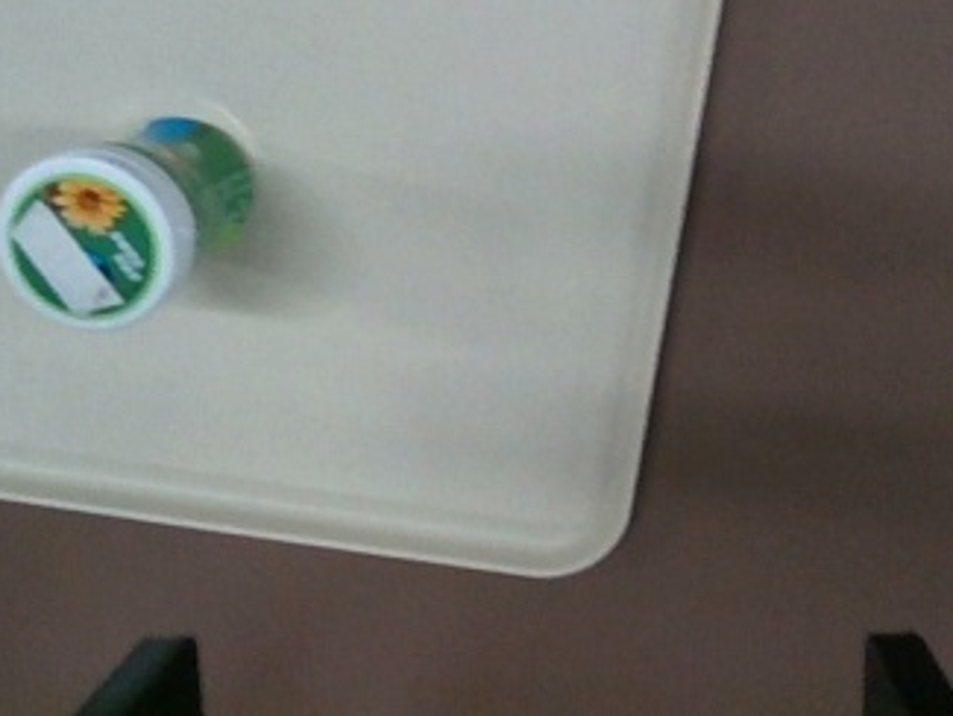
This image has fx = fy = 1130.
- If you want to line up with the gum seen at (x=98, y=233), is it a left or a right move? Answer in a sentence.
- With respect to the fingers, the gum seen at (x=98, y=233) is located on the left.
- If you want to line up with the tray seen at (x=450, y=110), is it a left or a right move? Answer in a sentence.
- With respect to the fingers, the tray seen at (x=450, y=110) is located on the left.
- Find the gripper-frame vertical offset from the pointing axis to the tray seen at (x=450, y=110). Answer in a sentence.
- The gripper's vertical error to the tray seen at (x=450, y=110), expressed in its own frame, is 72 millimetres up.
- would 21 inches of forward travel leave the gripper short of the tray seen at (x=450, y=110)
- nope
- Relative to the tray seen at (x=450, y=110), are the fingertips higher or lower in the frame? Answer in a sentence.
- The fingertips are lower in the frame.
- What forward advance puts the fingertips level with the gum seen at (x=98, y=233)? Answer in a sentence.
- In the gripper's forward direction, the gap from the tips to the gum seen at (x=98, y=233) measures 177 millimetres.
